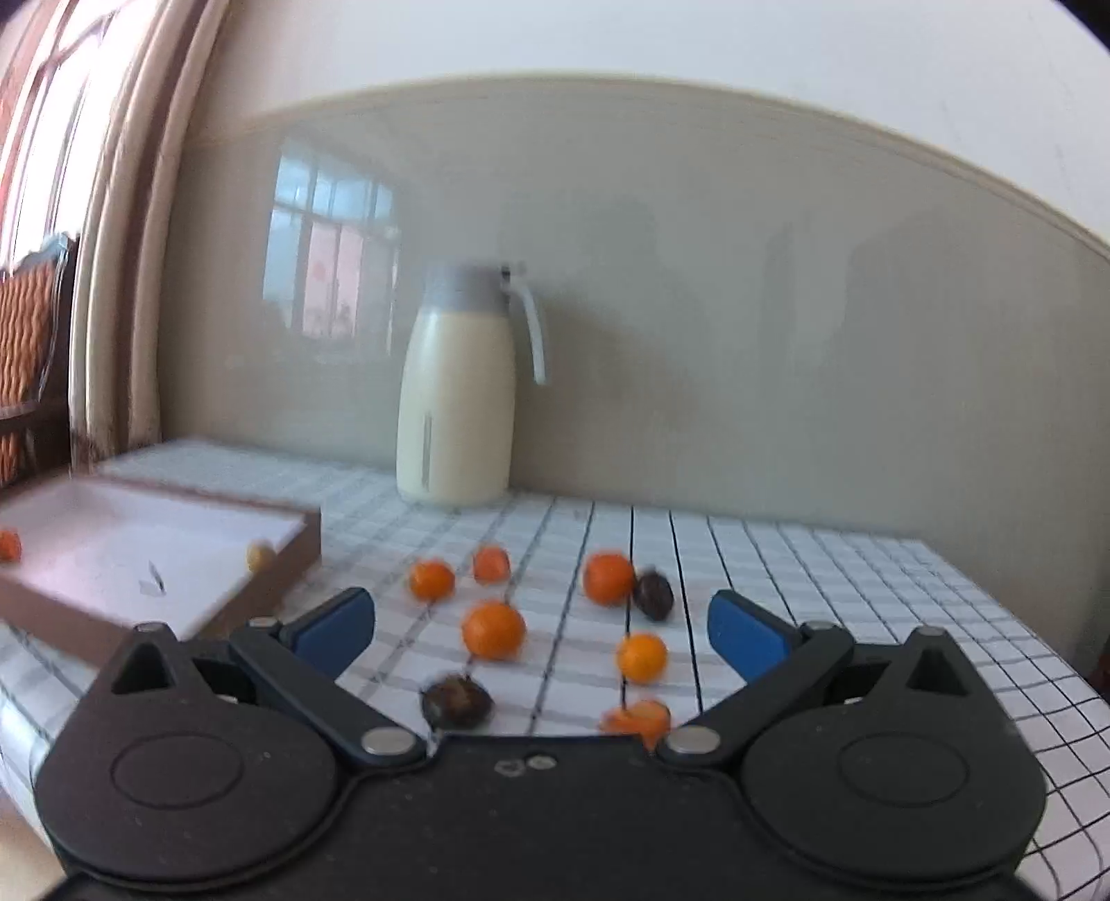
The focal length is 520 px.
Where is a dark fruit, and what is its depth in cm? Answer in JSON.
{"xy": [653, 595], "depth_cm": 38.0}
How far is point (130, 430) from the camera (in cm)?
69.0
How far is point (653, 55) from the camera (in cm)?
53.2
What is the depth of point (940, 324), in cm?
54.2
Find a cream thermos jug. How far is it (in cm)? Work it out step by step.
Pixel: (460, 367)
Edges: (461, 505), (485, 264)
Size in the image = √((485 − 461)² + (505 − 264)²) = 242 px
Actual size ≈ 26.9 cm
Distance = focal length × actual size / size in the image = 520 × 26.9 / 242 = 57.8 cm
